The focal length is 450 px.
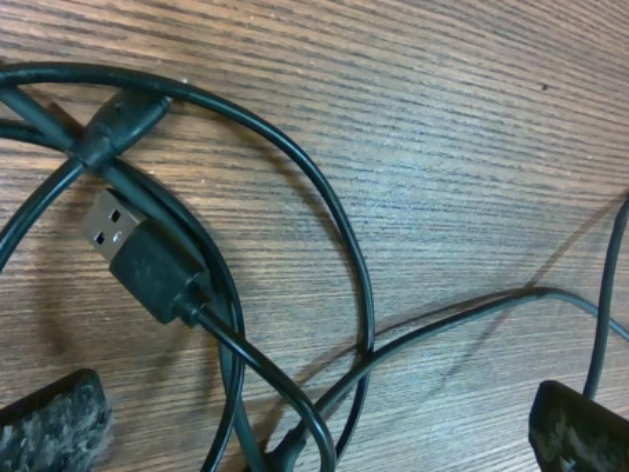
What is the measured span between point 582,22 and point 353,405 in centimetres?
15.8

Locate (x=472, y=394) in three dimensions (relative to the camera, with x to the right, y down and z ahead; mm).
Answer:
(67, 67, 186)

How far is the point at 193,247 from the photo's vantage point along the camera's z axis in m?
0.109

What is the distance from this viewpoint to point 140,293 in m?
0.094

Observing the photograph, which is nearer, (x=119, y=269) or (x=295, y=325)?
(x=119, y=269)

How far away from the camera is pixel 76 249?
103 millimetres

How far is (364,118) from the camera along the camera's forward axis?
0.417ft

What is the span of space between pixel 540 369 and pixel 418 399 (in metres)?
0.074

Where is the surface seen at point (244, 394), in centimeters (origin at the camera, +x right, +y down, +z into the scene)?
(-2.1, 4.7, 13.4)

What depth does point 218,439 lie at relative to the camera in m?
0.130

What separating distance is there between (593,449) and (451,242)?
9.0 cm

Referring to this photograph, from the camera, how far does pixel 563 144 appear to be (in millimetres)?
169

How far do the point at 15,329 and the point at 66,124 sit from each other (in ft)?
0.155

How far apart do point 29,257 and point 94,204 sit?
1.8 centimetres

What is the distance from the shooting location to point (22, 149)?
93 millimetres

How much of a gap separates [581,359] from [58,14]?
251 millimetres

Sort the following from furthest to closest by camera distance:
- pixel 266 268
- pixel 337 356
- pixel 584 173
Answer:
1. pixel 584 173
2. pixel 337 356
3. pixel 266 268

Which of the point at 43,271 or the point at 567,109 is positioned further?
the point at 567,109

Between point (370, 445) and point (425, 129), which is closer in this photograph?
point (425, 129)

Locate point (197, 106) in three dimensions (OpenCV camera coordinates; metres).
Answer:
(-0.027, -0.030, 0.106)

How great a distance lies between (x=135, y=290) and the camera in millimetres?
95

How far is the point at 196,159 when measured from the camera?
10.9cm

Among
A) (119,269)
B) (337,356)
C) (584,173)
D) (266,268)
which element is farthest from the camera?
(584,173)
